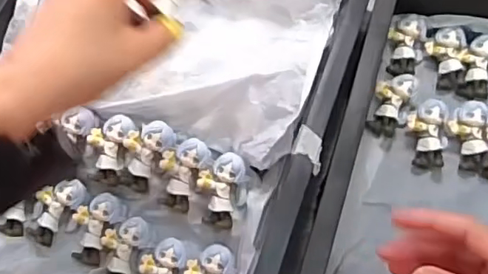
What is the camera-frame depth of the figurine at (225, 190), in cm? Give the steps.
Edge pixels: (232, 152), (222, 229)
Physical span across the line of sight ≈ 6.7 cm
Span in the image = √((232 − 222)² + (229 − 152)²) = 78 px
Focal length ≈ 530 px
Depth = focal length × physical span / span in the image = 530 × 6.7 / 78 = 45.5 cm
